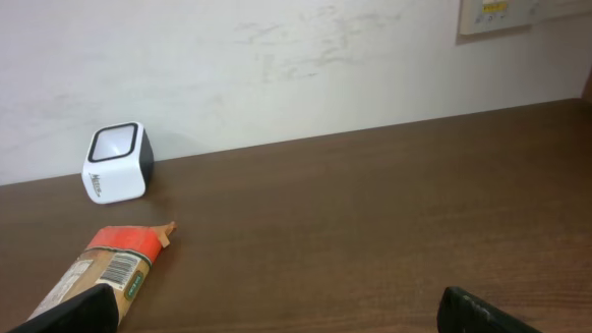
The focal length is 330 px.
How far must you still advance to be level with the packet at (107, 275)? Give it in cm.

18.2

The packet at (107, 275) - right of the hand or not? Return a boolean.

False

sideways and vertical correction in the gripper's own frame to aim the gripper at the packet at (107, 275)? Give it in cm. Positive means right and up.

[-16.7, -14.6]

